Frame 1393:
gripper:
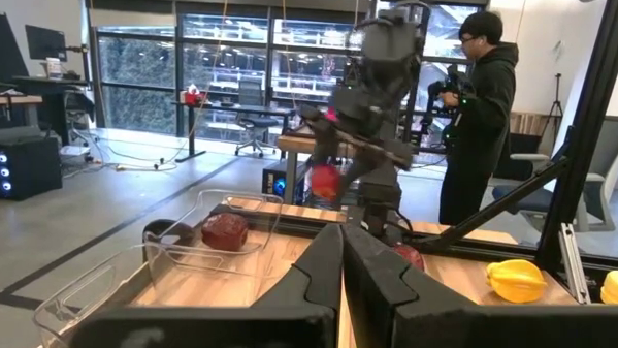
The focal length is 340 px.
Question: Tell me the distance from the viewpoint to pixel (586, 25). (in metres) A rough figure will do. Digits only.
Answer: 3.6

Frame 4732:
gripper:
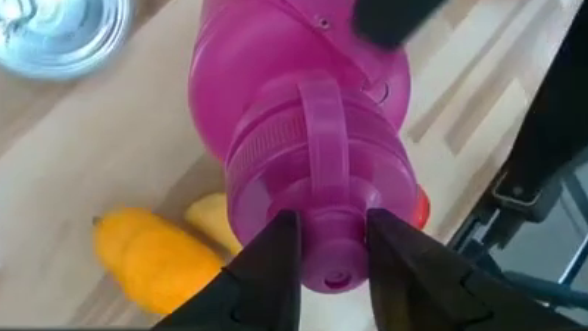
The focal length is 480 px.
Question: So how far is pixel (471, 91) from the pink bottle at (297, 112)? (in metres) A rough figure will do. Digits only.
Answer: 0.4

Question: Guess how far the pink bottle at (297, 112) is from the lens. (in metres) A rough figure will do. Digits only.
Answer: 0.1

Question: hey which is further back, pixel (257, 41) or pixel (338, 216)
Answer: pixel (257, 41)

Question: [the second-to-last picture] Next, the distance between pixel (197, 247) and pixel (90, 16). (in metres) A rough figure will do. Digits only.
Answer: 5.6

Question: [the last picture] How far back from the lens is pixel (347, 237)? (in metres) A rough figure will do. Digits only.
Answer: 0.1

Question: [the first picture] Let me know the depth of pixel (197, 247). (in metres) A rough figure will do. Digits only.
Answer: 0.7

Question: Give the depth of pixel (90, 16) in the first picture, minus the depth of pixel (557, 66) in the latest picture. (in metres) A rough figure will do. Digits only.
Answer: 4.7

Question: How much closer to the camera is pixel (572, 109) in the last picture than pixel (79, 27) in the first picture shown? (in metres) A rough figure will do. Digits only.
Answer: 4.4

